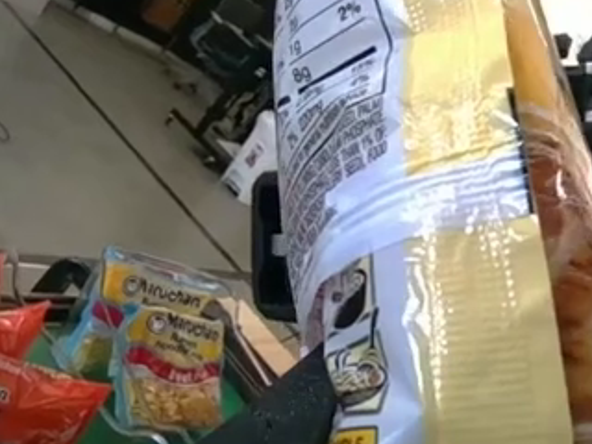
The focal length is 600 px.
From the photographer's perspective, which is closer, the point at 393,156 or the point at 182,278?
the point at 393,156

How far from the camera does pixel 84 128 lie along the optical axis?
3.634 metres

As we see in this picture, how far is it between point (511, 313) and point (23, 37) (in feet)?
15.419

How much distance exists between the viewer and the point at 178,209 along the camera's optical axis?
3527 mm

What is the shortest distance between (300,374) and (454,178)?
35 mm

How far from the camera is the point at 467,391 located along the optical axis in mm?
62

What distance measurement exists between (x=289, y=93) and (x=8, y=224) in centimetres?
250.8

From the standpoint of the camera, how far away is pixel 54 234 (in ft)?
8.274

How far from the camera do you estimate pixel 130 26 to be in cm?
533.9

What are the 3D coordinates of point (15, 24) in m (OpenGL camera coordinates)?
(-1.861, 1.320, -4.377)

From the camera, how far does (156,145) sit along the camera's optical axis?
415.5 cm

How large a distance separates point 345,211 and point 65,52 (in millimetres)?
4889

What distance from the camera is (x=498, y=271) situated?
65 millimetres

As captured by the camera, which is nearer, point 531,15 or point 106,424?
point 531,15

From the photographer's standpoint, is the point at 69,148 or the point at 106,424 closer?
the point at 106,424

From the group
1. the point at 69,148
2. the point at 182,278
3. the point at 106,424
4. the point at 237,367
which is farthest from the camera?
the point at 69,148

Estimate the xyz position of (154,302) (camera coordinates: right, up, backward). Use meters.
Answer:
(-0.131, -0.077, -0.588)

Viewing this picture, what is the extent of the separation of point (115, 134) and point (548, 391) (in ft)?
13.159

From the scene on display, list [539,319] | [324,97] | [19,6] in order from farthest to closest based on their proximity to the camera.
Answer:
[19,6] > [324,97] > [539,319]

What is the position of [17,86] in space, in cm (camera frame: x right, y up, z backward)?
(-148.9, 73.2, -351.2)

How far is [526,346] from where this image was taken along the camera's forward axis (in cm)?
6.1

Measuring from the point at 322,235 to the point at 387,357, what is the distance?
21 mm

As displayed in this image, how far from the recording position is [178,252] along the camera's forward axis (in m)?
3.075
